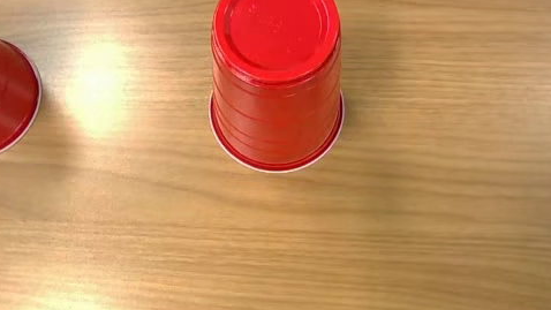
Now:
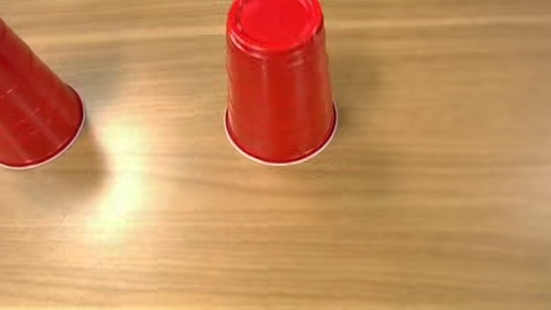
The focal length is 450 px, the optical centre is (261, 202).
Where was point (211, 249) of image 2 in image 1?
[193, 271]
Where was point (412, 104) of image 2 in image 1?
[433, 100]
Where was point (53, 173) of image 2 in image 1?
[9, 167]
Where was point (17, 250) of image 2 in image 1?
out of view
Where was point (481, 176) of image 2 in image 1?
[501, 199]
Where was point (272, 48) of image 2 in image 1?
[268, 78]
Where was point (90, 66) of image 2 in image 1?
[44, 21]
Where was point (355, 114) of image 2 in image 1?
[366, 110]
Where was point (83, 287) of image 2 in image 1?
[52, 308]
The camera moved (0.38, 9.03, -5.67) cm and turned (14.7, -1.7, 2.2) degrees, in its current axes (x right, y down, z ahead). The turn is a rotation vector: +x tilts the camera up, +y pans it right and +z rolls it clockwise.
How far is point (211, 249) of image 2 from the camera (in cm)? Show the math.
Match in image 1: (193, 271)
Lens distortion: small
Corrected for the turn = (193, 271) rotated by (-14.7, 1.7, -2.2) degrees = (207, 399)
Shift in y = 399 - 249 = 150 px
Pixels from centre = 399 - 202 = 197 px
Depth = (focal length · move down - pixels from centre · move ahead) / shift = (450 · 9.03 - 197 · (-5.67)) / 150 = (4063.5 - (-1116.99)) / 150 = 5180.49 / 150 = 34.5 cm
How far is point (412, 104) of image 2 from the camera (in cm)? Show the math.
Match in image 1: (433, 100)
Lens distortion: small
Corrected for the turn = (433, 100) rotated by (-14.7, 1.7, -2.2) degrees = (442, 210)
Shift in y = 210 - 104 = 106 px
Pixels from centre = 210 - 202 = 8 px
Depth = (focal length · move down - pixels from centre · move ahead) / shift = (450 · 9.03 - 8 · (-5.67)) / 106 = (4063.5 - (-45.36)) / 106 = 4108.86 / 106 = 38.8 cm
